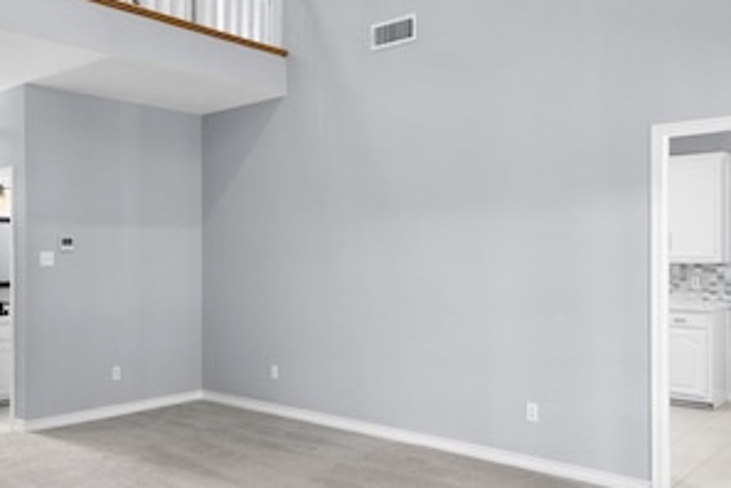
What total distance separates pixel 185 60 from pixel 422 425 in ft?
10.4

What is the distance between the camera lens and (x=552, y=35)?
15.6ft

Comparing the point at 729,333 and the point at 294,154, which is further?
the point at 729,333

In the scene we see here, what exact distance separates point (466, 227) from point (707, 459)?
2.24 m

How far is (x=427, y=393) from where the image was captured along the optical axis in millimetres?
5245

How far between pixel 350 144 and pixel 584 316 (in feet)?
7.20

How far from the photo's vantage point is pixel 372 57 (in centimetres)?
555

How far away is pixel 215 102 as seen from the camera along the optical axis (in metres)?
6.11

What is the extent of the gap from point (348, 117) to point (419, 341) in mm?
1854

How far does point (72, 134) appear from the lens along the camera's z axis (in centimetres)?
556

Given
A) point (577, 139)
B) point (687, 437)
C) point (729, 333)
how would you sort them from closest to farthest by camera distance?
1. point (577, 139)
2. point (687, 437)
3. point (729, 333)

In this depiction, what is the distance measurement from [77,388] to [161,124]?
97.7 inches

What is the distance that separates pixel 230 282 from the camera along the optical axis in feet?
21.3

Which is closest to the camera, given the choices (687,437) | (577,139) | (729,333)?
(577,139)

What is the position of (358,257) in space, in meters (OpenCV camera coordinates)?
(-0.10, 0.11, 5.65)

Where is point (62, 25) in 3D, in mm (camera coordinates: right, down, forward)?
(-1899, -1363, 4150)

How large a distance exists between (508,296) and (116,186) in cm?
339

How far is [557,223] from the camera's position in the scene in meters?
4.72

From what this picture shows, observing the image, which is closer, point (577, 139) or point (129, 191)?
point (577, 139)

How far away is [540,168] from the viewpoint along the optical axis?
15.8 feet

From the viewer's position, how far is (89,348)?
5680 mm

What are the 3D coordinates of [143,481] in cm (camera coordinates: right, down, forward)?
(-138, 146, 416)

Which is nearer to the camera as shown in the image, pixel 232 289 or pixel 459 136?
pixel 459 136
